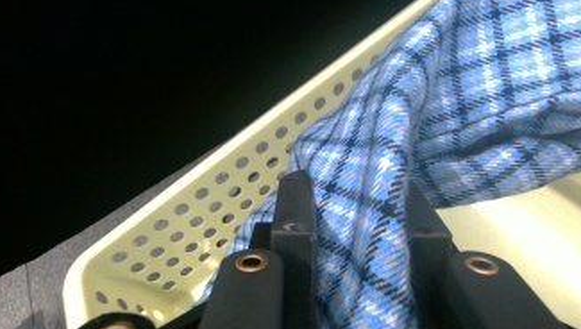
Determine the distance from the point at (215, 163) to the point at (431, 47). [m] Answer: Roughly 0.159 m in a straight line.
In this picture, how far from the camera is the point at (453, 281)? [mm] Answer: The depth is 66 mm.
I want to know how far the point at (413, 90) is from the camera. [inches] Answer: I'd say 3.3 in.
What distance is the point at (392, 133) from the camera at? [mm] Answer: Somewhere near 78 mm.
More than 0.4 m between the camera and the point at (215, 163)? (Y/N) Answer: N
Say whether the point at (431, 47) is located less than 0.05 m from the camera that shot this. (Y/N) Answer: N
